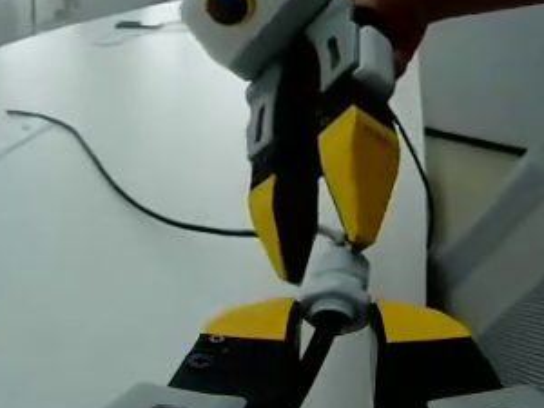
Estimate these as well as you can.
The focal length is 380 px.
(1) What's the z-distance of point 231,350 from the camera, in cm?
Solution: About 9 cm
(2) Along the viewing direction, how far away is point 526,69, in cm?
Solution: About 184 cm
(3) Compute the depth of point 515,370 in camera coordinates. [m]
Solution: About 0.23 m
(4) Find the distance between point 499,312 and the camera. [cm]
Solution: About 28 cm
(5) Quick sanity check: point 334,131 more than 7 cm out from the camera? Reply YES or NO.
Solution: YES
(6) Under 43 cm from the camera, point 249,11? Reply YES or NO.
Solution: YES
